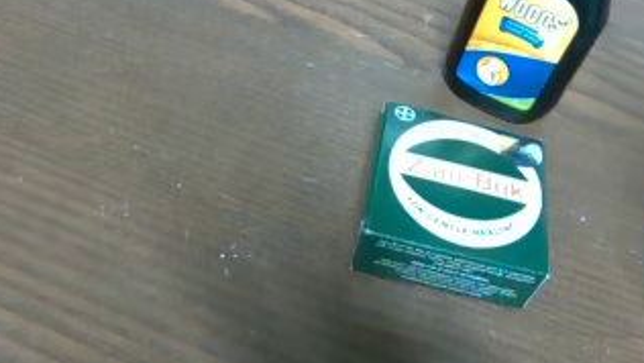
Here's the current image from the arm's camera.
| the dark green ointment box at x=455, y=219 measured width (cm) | 6 |
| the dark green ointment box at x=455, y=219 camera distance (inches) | 9 |
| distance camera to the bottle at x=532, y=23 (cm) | 25 |
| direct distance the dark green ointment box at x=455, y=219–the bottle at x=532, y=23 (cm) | 9 |
